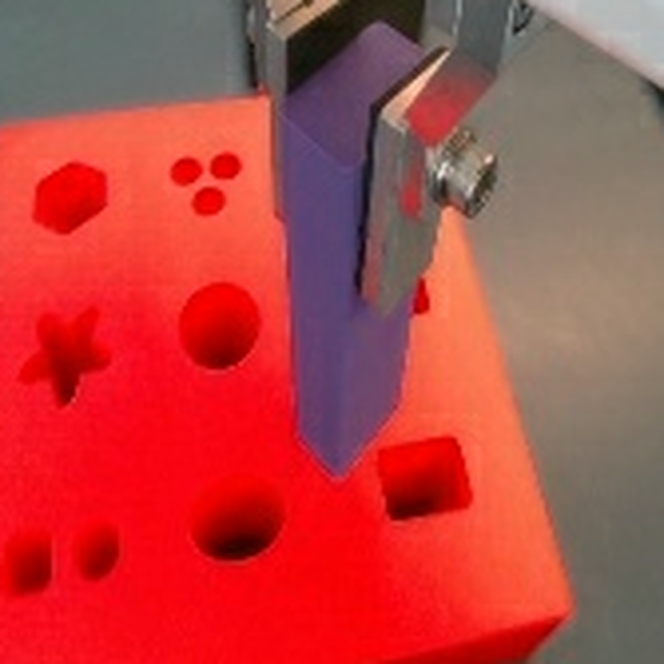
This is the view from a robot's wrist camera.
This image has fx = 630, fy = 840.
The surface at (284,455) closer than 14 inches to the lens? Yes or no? Yes
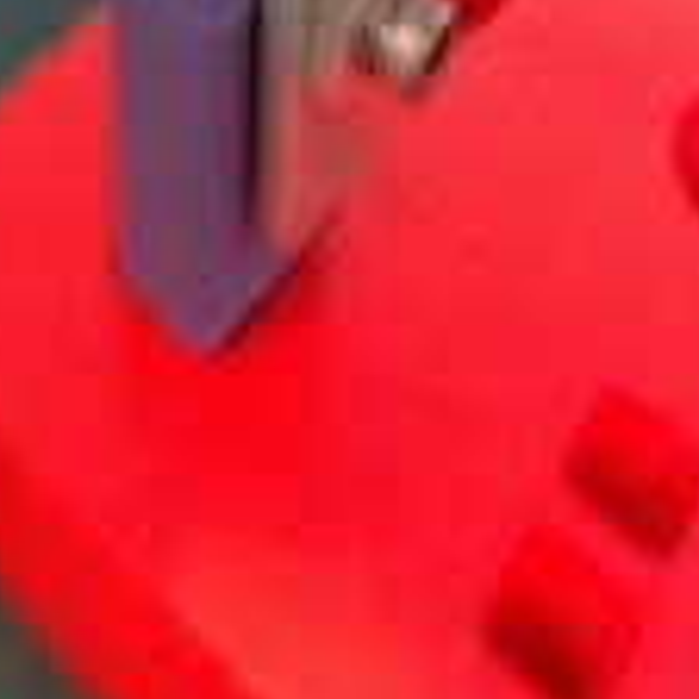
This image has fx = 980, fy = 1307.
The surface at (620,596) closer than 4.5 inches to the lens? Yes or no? No
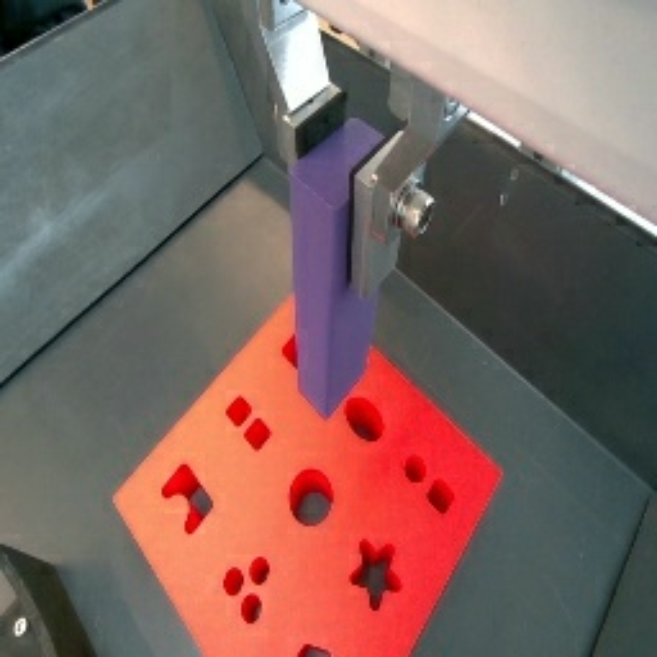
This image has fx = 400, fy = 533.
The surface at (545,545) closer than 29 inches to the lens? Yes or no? Yes
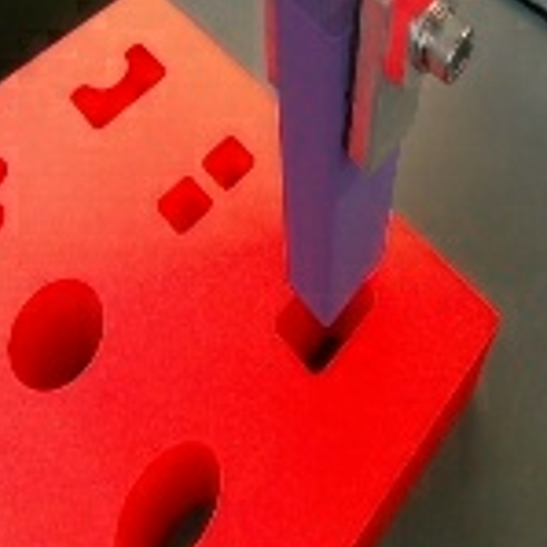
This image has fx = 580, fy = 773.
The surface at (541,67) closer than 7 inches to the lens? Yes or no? No
